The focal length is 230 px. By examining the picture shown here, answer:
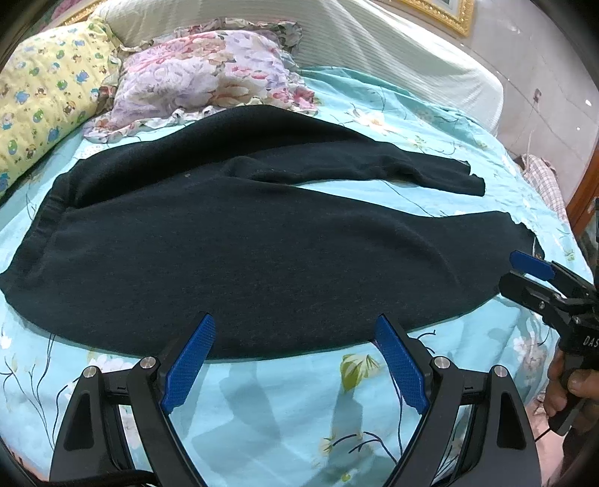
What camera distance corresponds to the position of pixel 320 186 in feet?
0.834

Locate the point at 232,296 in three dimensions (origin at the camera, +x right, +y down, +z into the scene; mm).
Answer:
(-42, 26, 156)

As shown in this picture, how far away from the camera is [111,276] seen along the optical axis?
0.146 m

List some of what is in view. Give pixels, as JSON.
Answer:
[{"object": "yellow pillow", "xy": [41, 97]}]

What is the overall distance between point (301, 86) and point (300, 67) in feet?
0.342

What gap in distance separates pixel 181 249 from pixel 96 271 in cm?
8.2

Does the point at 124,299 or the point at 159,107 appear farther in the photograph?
the point at 159,107

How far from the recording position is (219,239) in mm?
180

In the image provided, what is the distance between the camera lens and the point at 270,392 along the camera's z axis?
12.8cm

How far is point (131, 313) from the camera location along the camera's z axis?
13.5 cm

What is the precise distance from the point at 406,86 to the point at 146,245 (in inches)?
28.49

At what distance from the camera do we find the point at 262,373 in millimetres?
135

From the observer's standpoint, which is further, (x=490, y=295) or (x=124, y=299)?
(x=490, y=295)

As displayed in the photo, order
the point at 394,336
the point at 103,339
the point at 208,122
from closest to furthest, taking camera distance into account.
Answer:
the point at 394,336
the point at 103,339
the point at 208,122

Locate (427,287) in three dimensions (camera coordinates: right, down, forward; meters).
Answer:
(0.117, 0.025, 0.182)

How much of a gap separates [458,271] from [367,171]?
0.541 ft

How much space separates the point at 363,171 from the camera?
0.907 ft

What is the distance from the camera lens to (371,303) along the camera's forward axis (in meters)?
0.167
